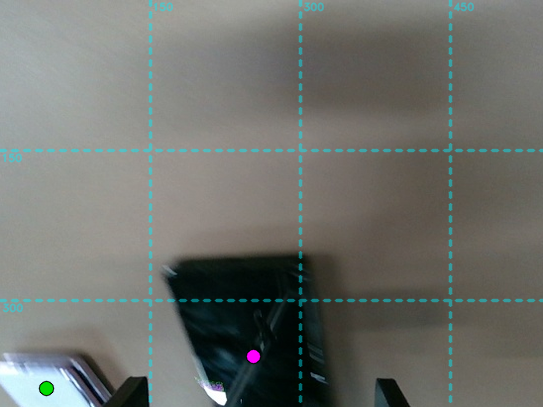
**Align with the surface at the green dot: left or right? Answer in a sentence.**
To line up with the surface at the green dot, the gripper must shift left.

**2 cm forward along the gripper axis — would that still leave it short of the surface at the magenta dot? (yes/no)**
Yes

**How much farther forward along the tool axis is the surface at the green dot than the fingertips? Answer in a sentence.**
Projected onto the approach axis, the distance from the fingertips to the surface at the green dot comes to 9.0 cm.

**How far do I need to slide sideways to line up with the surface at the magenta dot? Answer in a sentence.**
To be in line with the surface at the magenta dot, the fingertips should slide 0.7 cm left.

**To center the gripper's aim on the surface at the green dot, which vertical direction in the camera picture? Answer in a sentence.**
In the camera picture, the jaws need to travel toward the surface at the green dot by going down.

